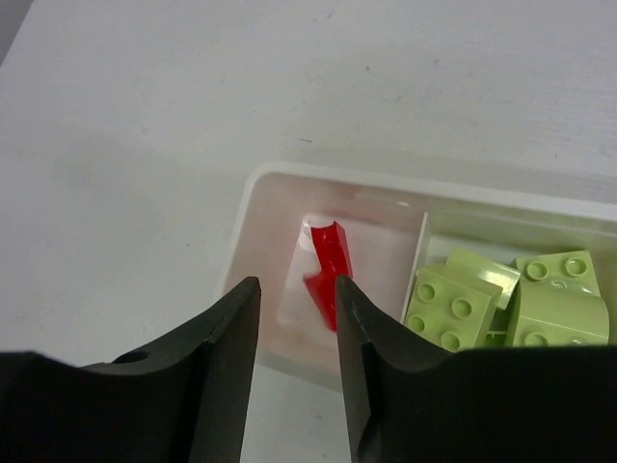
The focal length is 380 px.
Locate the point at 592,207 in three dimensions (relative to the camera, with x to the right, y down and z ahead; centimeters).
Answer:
(10.8, -1.0, 14.4)

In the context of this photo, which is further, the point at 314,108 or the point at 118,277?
the point at 118,277

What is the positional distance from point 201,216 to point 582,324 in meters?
0.23

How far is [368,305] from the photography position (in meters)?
0.11

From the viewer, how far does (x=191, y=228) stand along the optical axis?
0.919 feet

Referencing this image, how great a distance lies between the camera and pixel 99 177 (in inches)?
12.81

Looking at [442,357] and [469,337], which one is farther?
[469,337]

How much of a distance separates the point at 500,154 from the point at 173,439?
0.717 ft

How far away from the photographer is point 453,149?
8.95 inches

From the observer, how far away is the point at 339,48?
271 millimetres

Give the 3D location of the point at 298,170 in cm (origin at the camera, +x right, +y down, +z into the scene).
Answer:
(-0.6, -3.2, 19.0)

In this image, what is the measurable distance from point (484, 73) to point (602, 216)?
0.13 metres

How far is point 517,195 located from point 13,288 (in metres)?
0.39

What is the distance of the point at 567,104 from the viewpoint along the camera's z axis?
0.693ft

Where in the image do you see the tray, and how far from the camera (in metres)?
[259, 182], 0.197 metres

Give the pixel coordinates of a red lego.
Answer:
[329, 271]

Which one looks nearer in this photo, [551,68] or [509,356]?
[509,356]

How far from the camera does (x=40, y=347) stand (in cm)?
30.5

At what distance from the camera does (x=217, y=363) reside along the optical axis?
82mm
